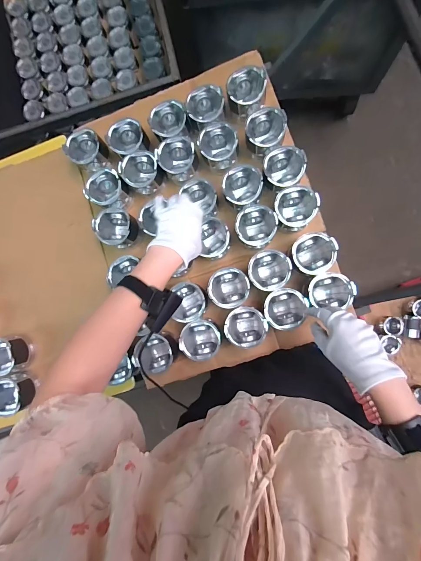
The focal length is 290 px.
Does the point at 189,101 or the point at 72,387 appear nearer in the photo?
the point at 72,387

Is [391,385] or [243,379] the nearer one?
[391,385]

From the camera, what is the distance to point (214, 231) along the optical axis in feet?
2.09

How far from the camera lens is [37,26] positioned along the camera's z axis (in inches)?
48.11

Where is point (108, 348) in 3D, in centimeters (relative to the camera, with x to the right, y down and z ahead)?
(-13.5, 9.0, 37.9)

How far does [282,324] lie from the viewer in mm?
577

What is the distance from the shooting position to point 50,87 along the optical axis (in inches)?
48.33

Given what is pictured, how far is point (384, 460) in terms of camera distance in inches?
9.26

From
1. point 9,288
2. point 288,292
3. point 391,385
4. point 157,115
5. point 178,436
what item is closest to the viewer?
point 178,436

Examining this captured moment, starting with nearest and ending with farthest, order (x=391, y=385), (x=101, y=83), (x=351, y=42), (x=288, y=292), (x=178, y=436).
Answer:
(x=178, y=436) → (x=391, y=385) → (x=288, y=292) → (x=351, y=42) → (x=101, y=83)

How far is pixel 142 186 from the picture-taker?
0.63m

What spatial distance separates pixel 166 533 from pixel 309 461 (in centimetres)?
11.7

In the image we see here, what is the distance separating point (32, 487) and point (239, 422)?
190 mm

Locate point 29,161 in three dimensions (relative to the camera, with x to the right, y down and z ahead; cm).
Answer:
(-45.7, -30.0, 72.4)

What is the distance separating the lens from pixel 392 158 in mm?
1376

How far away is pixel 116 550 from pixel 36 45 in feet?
5.61

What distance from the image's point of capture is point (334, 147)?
55.82 inches

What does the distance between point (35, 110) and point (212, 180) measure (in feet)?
3.49

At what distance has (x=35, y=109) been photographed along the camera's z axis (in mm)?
1231

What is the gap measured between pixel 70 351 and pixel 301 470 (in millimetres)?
285

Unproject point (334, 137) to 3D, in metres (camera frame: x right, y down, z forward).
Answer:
(0.603, -0.697, 1.398)

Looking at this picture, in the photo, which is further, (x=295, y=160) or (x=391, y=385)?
(x=295, y=160)

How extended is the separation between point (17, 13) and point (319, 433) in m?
1.84
